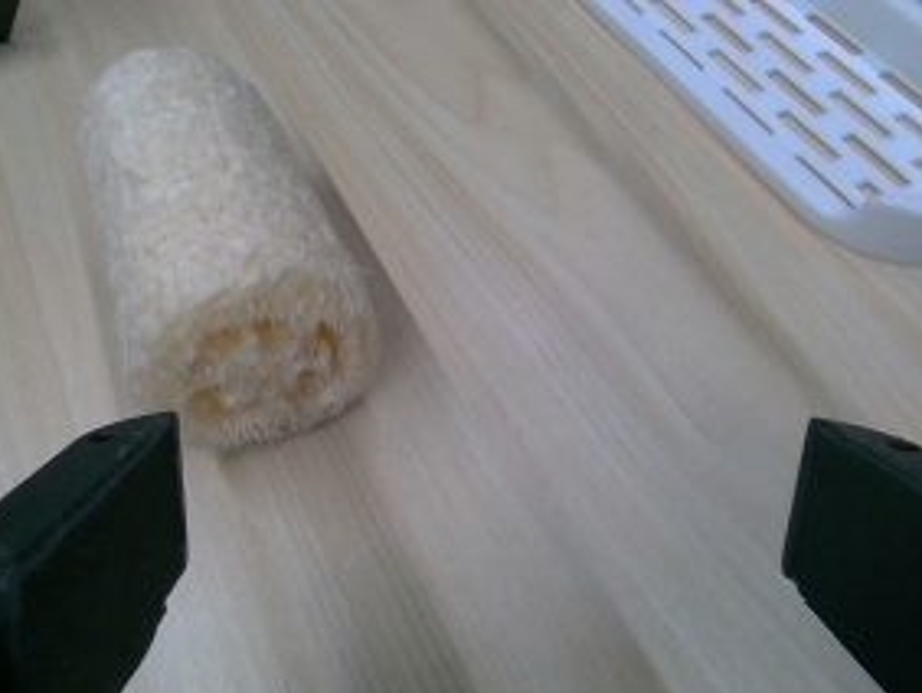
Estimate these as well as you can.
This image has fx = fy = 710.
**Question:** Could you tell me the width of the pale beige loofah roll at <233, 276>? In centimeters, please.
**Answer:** roughly 4.3 cm

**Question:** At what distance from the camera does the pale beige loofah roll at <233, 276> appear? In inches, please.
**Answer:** roughly 4.7 in

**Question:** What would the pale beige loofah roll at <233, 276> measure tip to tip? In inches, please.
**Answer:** roughly 3.5 in

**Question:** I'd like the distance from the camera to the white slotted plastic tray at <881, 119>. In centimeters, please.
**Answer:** roughly 19.6 cm

